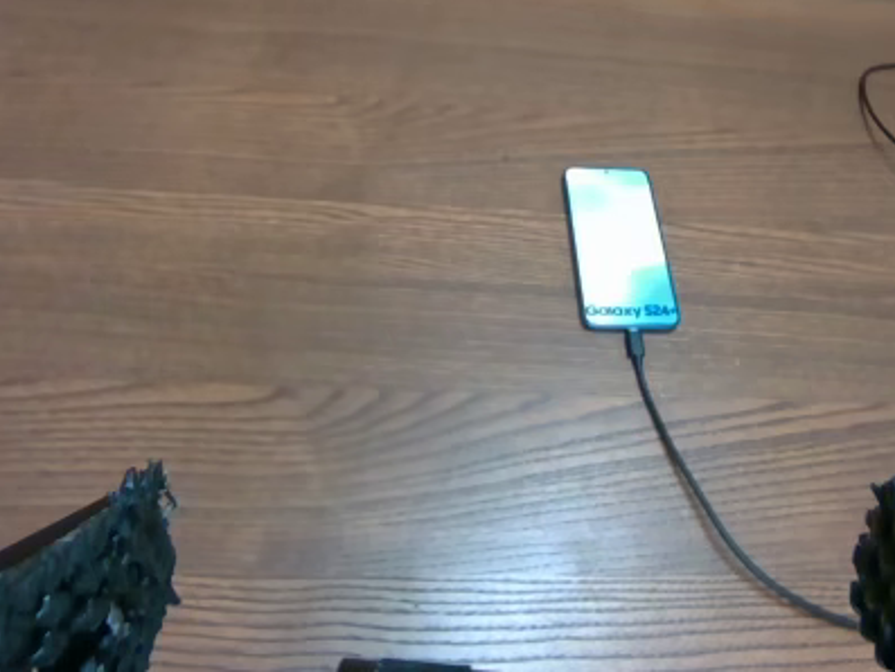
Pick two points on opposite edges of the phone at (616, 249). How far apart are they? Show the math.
True size ≈ 7.5 cm
Edge pixels: (572, 255), (662, 243)
Size in pixels = sqrt((662 - 572)^2 + (255 - 243)^2) = 91 px
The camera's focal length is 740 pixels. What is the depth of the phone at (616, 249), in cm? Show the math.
Distance = focal length * true size / size in pixels = 740 * 7.5 / 91 = 61.0 cm
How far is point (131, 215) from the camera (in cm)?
54.6
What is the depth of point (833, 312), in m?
0.590
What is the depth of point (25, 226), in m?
0.527
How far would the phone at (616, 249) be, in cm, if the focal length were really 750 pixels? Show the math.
Distance = focal length * true size / size in pixels = 750 * 7.5 / 91 = 61.8 cm
